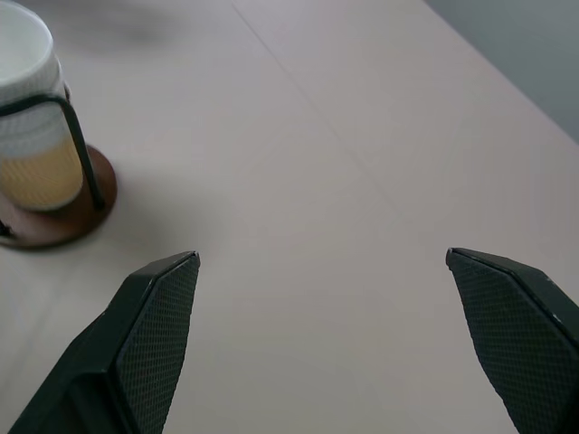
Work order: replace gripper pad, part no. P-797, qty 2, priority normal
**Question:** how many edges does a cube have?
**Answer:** 12 edges

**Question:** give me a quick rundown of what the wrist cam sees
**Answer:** Two dark, textured gripper fingers reach in from the bottom corners over a mostly empty pale surface with a thin seam line running across it. At the left edge, partly cut off, there's a white and tan cylindrical object on a round brown base with a dark wire frame around it. The top right corner is a plain grey-green area.

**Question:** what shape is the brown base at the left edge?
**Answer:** Round, like a disc

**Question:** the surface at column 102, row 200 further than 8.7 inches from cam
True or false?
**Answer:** true

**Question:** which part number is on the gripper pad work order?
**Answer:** The part number is P-797.

